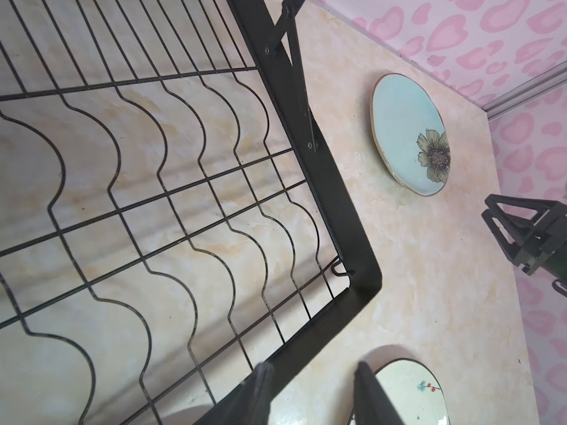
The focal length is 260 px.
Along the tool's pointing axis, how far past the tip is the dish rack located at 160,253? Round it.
12 cm forward.
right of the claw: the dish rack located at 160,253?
No.
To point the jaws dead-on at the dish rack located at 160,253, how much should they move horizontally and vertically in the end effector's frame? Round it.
13 cm left and 3 cm down.
